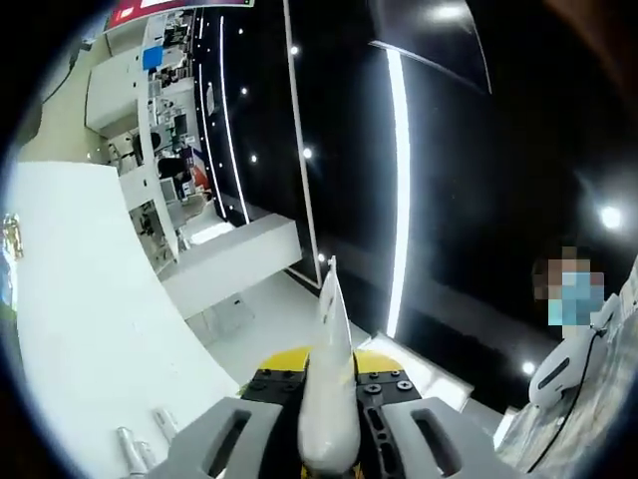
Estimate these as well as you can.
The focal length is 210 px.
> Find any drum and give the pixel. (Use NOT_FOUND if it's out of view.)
NOT_FOUND
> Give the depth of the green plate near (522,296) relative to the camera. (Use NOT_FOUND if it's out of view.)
NOT_FOUND
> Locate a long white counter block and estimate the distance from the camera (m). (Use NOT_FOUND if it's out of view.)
(234,261), 2.66 metres
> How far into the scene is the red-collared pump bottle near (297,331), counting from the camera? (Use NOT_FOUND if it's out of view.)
NOT_FOUND
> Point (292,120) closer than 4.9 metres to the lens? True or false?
true
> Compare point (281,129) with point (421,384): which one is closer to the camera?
Point (421,384) sits closer.
